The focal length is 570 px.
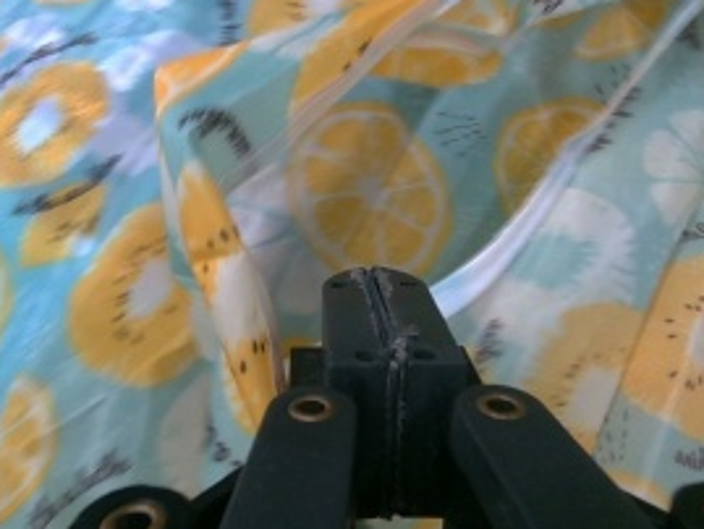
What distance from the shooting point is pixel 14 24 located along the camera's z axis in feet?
0.663

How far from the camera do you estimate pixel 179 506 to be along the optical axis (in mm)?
58

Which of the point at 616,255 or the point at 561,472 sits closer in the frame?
the point at 561,472

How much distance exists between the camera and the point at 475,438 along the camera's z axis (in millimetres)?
67

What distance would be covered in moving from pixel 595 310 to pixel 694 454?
4.2 cm

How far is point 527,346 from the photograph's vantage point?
6.02 inches

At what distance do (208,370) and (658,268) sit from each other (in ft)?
0.419

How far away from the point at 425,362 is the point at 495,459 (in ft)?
0.067

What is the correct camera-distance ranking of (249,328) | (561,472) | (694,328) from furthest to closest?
1. (694,328)
2. (249,328)
3. (561,472)

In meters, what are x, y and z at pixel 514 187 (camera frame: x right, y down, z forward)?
(0.049, -0.023, 0.176)

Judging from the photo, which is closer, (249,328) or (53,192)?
(249,328)

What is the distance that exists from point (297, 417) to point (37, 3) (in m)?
0.207

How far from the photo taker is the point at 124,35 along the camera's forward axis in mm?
185

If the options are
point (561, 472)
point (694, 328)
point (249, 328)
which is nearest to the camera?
point (561, 472)

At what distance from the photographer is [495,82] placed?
17.7cm

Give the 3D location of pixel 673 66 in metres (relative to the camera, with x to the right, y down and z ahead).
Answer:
(0.100, -0.062, 0.183)

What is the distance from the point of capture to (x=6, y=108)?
0.184 meters

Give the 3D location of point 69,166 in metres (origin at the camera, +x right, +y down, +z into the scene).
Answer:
(-0.086, -0.030, 0.168)

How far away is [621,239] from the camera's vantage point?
0.164 metres

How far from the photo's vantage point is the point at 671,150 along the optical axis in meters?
0.174

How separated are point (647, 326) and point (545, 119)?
2.70 inches

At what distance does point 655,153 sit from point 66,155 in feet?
0.582
